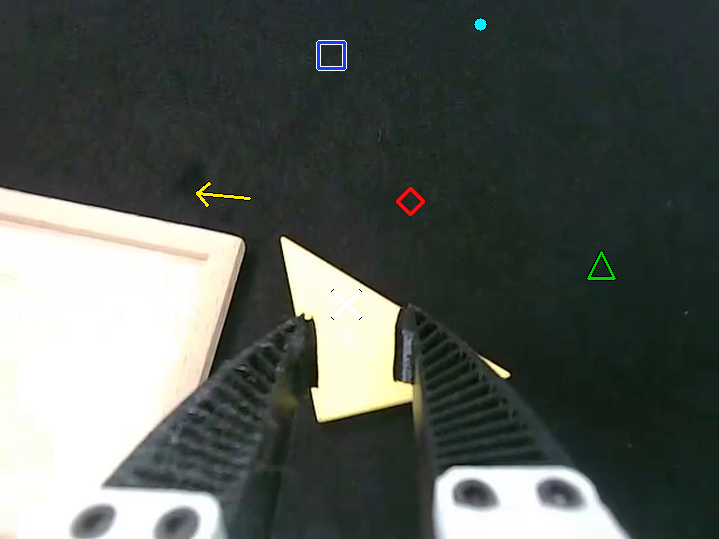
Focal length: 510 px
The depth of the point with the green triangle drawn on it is 20.7 cm.
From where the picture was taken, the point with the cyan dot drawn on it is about 25.3 cm away.
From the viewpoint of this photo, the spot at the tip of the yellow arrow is 20.6 cm away.
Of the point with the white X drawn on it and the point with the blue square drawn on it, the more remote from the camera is the point with the blue square drawn on it.
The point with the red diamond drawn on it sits 21.2 cm from the camera.
